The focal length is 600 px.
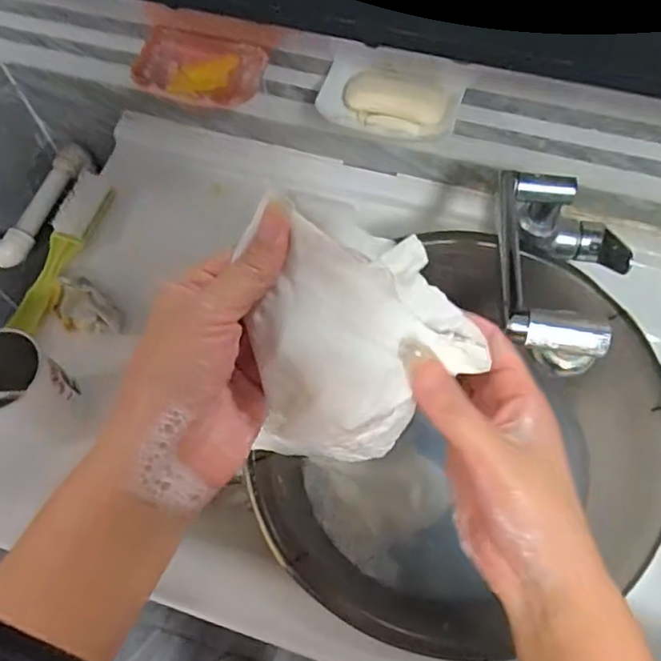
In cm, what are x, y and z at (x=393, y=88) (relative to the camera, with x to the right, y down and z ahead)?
(5.9, -22.6, 56.3)

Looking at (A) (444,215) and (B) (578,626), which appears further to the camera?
(A) (444,215)

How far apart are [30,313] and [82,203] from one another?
0.475 feet

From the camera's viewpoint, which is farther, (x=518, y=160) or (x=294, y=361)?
(x=518, y=160)

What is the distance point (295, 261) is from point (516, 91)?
15.46 inches

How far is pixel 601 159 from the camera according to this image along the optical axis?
0.59 m

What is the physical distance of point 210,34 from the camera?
607 mm

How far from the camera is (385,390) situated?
0.27 meters

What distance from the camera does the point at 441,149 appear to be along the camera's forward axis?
2.150 ft

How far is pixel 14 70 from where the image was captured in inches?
30.99

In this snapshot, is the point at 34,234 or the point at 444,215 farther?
the point at 34,234

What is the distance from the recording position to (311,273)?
264 millimetres

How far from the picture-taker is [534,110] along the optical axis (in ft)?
1.86

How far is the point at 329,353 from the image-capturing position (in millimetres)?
268

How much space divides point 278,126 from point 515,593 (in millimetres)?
573

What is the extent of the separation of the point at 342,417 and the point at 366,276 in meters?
0.07

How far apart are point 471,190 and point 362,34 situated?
21.4 cm

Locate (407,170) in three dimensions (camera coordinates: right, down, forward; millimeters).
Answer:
(88, -181, 685)

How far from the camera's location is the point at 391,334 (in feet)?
0.90

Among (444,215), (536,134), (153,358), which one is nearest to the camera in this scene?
(153,358)

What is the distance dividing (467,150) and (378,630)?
48.5 centimetres

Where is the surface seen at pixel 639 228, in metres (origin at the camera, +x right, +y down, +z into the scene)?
(0.336, -0.111, 0.655)

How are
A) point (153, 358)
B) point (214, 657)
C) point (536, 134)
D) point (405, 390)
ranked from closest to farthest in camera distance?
point (153, 358)
point (405, 390)
point (536, 134)
point (214, 657)
